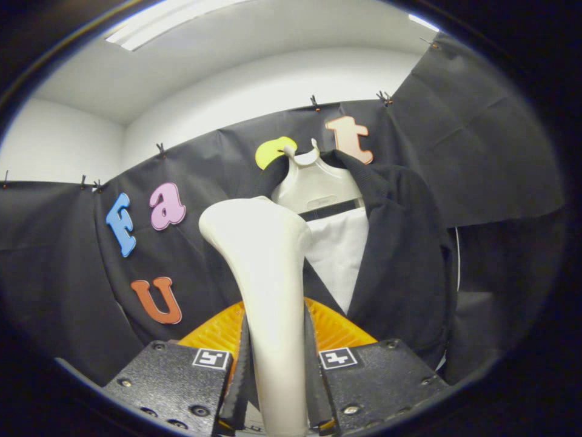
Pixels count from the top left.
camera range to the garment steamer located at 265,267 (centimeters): 11.8
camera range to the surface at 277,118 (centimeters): 78.1
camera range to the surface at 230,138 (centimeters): 76.3
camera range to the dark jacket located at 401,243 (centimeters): 23.3
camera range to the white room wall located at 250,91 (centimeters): 83.7
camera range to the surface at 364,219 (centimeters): 25.5
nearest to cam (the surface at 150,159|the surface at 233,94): surface at 150,159
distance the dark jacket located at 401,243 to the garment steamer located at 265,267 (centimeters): 20.2
